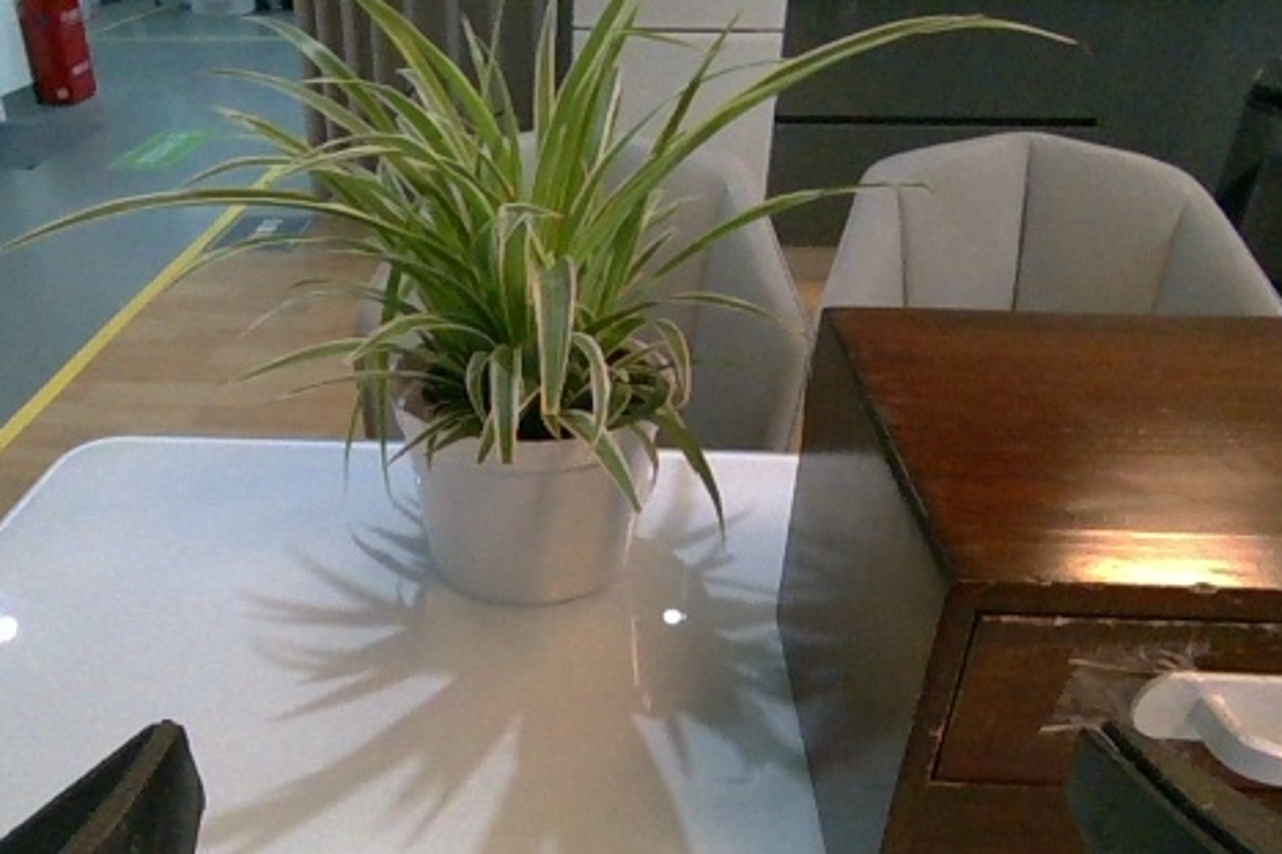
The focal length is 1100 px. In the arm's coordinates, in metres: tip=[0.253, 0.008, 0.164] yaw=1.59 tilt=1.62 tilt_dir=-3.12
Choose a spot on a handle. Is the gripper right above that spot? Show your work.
Handle: pixel (1280, 726)
Going straight down, the gripper lands: below the picture
Offset right in the picture: about 0.250 m
Offset up in the picture: about 0.213 m
Picture right, in the arm's axes = (cos(yaw), sin(yaw)) = (cos(1.59), sin(1.59)) = (-0.019, 1.000)
Picture up, in the arm's axes = (-sin(yaw), cos(yaw)) = (-1.000, -0.019)
Move = offset right * picture right + offset up * picture up = 0.250 * (-0.019, 1.000) + 0.213 * (-1.000, -0.019) = (-0.218, 0.246) m
New position = tip + move = (0.253, 0.008) + (-0.218, 0.246) = (0.035, 0.254) m
Distance to move = sqrt((-0.218)^2 + 0.246^2) = 0.329 m
Lined up (within 0.02 m)? 0.329 >= 0.02, so no
